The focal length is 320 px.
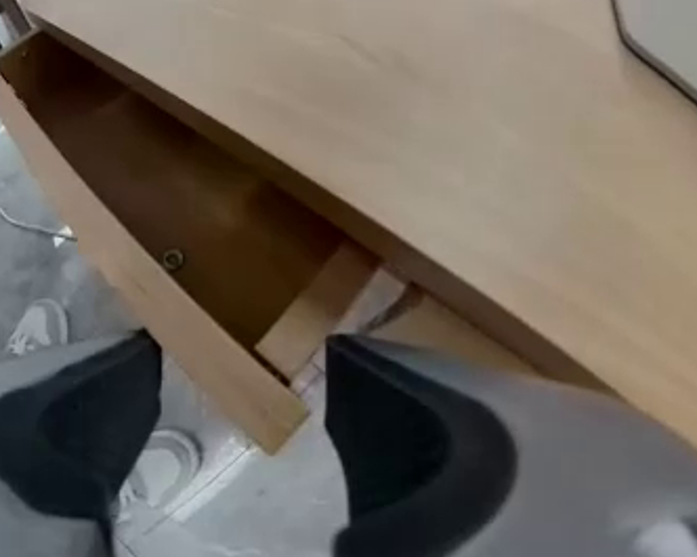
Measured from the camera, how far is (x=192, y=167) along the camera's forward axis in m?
0.195

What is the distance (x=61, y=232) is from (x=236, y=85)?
0.658 meters

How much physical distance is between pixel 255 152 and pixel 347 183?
1.20 inches

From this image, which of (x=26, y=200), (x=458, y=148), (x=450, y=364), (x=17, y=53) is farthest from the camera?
(x=26, y=200)

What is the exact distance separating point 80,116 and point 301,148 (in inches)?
9.78

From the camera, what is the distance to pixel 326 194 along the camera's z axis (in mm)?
87

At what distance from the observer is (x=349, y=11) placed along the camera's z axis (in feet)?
0.388

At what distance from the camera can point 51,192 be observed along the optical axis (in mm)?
81

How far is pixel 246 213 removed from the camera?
193 mm

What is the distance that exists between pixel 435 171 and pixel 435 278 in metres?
0.030

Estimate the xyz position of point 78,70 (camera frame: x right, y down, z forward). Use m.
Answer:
(-0.253, -0.191, 0.186)

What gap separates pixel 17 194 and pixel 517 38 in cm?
91.7

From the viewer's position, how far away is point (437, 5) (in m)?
0.131

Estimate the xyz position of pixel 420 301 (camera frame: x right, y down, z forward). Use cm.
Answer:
(2.5, 0.8, 11.7)

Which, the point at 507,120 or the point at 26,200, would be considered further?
the point at 26,200

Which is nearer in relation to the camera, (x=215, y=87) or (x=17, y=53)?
(x=215, y=87)

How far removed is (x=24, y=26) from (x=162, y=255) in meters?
1.555

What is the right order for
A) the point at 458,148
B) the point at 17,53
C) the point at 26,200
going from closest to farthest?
the point at 458,148 → the point at 17,53 → the point at 26,200

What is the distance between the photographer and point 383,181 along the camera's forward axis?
89 millimetres

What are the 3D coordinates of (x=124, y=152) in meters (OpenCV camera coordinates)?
(-0.164, -0.088, 0.184)

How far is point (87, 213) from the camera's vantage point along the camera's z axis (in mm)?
85

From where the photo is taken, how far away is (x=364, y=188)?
0.285 feet
